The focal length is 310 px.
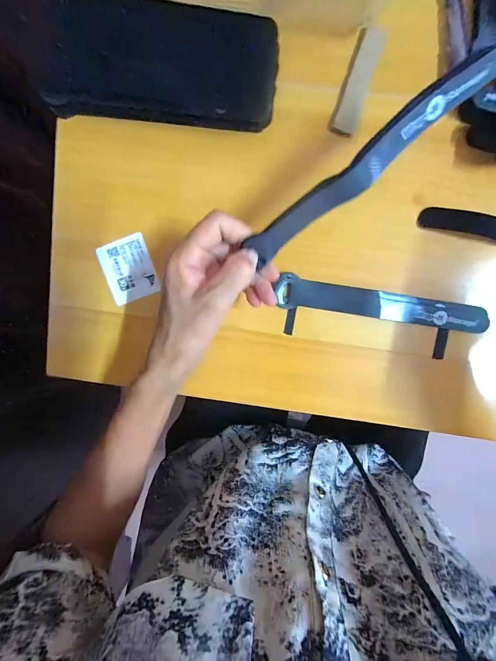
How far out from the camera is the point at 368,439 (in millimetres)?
452

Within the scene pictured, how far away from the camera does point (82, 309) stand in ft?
1.049

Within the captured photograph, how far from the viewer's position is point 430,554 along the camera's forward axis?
0.227 meters

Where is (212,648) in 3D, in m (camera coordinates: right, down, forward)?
(-0.018, 0.162, 0.151)

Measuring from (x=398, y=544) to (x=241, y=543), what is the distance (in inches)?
5.09

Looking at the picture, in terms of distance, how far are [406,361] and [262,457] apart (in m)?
0.170

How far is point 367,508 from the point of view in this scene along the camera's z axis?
27.6cm

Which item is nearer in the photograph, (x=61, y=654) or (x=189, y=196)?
(x=61, y=654)

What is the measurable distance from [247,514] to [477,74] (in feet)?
1.099

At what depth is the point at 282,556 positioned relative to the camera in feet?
0.686

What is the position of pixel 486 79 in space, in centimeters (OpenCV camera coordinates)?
(14.7, -15.4, 19.4)

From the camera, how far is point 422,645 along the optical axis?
0.563 ft

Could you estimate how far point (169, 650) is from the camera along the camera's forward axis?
0.493 ft

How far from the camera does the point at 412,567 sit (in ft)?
0.712

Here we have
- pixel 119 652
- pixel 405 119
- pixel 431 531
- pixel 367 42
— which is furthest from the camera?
pixel 367 42

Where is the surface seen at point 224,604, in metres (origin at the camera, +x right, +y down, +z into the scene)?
(-0.013, 0.155, 0.168)

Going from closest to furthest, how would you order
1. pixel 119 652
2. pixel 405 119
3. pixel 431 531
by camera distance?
1. pixel 119 652
2. pixel 405 119
3. pixel 431 531

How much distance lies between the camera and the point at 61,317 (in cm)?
32.2

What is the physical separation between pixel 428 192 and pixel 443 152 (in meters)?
0.036

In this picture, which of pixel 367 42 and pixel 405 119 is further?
pixel 367 42

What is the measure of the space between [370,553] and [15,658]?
0.234 meters

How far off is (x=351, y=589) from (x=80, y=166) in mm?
421

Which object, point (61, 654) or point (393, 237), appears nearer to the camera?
point (61, 654)
